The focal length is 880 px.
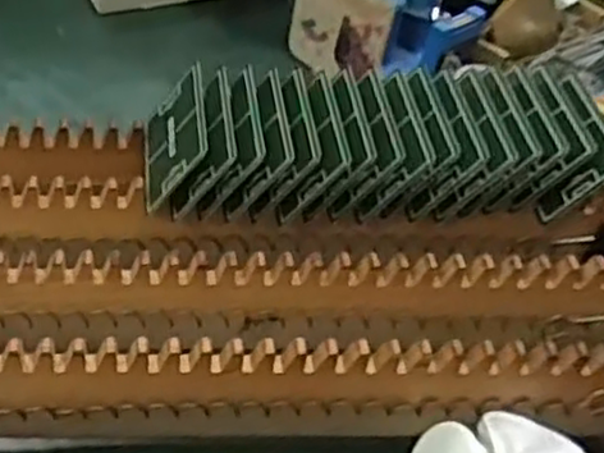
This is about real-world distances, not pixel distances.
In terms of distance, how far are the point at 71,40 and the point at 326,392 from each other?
41.3 cm

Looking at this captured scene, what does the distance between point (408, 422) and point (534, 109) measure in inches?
7.31

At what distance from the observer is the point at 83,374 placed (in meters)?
0.378

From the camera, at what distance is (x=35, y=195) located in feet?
1.480

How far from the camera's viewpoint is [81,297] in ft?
1.385

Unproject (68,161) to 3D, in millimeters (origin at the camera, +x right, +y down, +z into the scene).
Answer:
(-133, -37, 488)

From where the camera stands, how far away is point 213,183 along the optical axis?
1.464ft

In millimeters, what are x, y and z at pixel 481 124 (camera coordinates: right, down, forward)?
(89, -51, 486)

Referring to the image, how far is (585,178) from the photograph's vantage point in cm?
49.1

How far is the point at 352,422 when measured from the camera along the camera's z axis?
0.425m

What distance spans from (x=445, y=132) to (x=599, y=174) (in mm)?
82

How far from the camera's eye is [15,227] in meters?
0.454

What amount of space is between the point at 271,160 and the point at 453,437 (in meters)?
0.158

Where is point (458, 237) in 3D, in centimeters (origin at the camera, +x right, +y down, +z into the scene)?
(8.3, 0.7, 51.1)

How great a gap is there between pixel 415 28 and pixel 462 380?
0.322 metres

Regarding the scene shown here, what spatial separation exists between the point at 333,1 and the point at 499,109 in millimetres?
206

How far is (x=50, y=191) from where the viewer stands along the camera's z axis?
45.2cm

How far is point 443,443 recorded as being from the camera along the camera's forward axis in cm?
42.3
